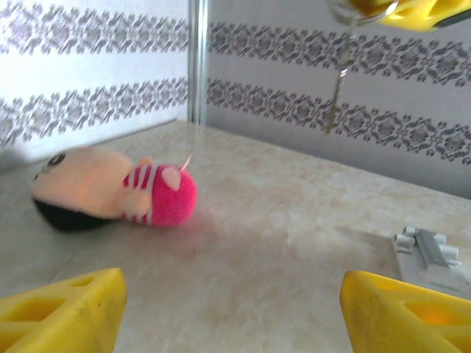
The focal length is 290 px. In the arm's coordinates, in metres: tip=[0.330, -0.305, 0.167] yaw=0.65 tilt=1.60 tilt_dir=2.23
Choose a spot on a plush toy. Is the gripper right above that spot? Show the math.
Plush toy: at (110, 193)
Spot straight below the gripper: below the image
Gap right in the image ≈ -0.126 m
Gap up in the image ≈ 0.204 m
Image right, in the arm's axes = (cos(yaw), sin(yaw)) = (cos(0.65), sin(0.65)) = (0.796, 0.605)
Image up, in the arm's axes = (-sin(yaw), cos(yaw)) = (-0.605, 0.796)
Move = gap right · image right + gap up · image up = -0.126 · (0.796, 0.605) + 0.204 · (-0.605, 0.796) = (-0.224, 0.086) m
Target = tip + move = (0.330, -0.305) + (-0.224, 0.086) = (0.106, -0.219) m
Distance to move = √((-0.224)² + 0.086²) = 0.240 m
Lined up (within 0.02 m)? 0.240 ≥ 0.02, so no
